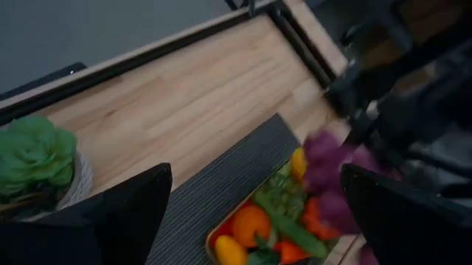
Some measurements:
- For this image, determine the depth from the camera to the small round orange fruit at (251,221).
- It's 17.3 inches away.
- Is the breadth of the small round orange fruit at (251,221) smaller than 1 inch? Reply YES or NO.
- NO
